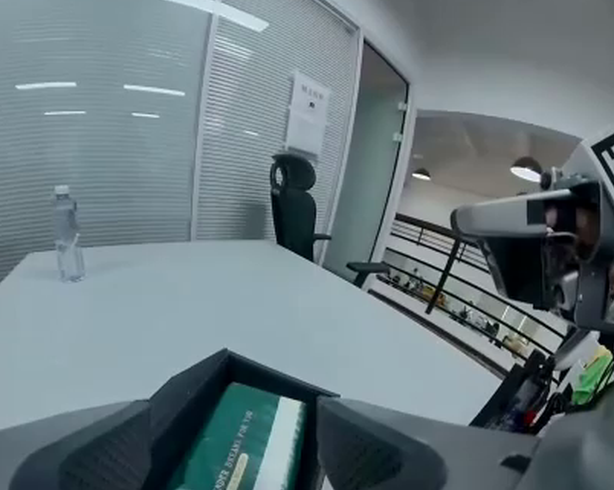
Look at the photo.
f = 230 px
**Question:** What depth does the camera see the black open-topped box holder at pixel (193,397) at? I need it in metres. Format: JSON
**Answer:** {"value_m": 0.140}

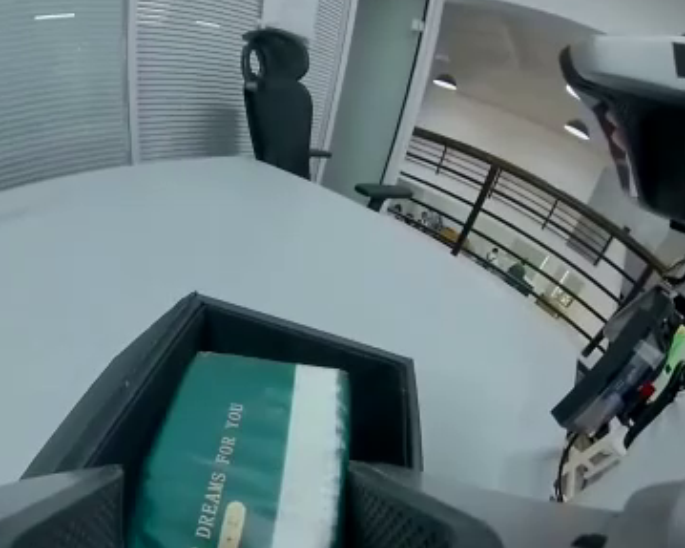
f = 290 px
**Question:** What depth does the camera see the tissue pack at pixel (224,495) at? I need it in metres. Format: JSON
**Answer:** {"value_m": 0.062}

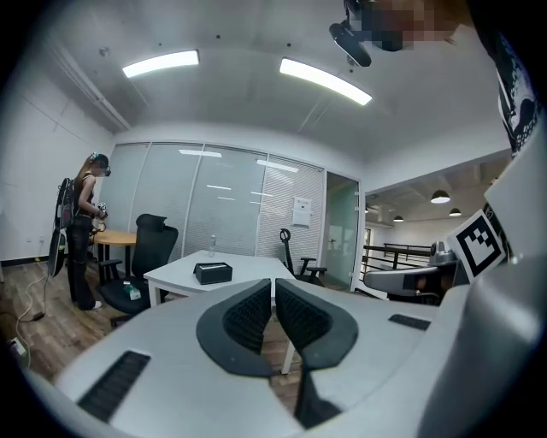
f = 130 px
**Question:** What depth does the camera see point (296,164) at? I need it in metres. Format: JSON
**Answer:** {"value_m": 2.173}

